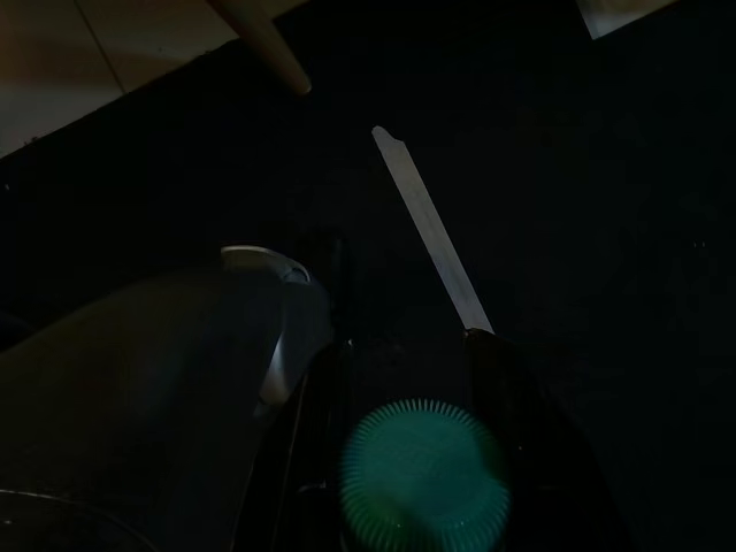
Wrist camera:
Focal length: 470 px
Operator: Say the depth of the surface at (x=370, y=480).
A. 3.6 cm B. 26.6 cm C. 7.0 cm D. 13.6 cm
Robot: C
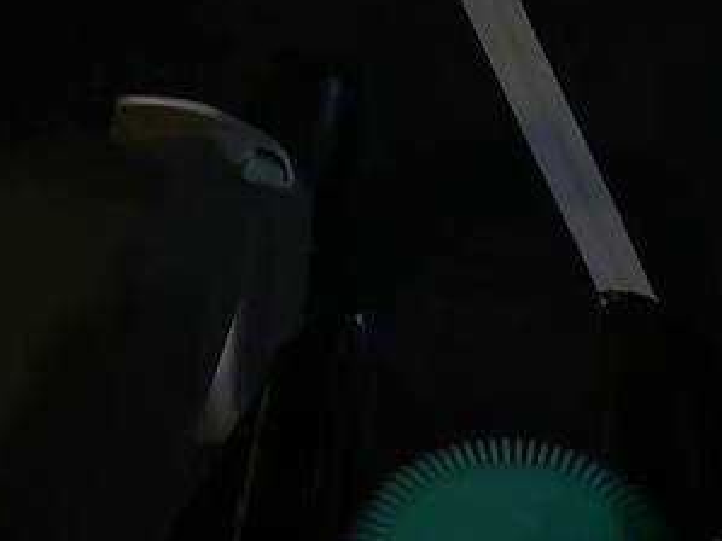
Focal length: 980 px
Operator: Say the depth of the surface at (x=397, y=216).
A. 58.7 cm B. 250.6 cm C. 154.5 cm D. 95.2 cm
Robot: A
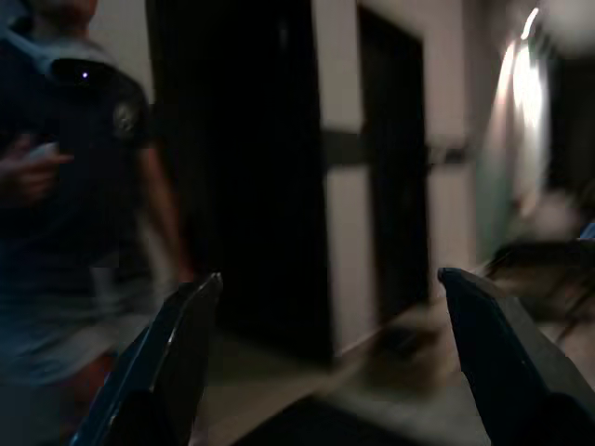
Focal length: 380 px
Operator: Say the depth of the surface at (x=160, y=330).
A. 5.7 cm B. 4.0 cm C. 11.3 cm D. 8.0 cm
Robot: D
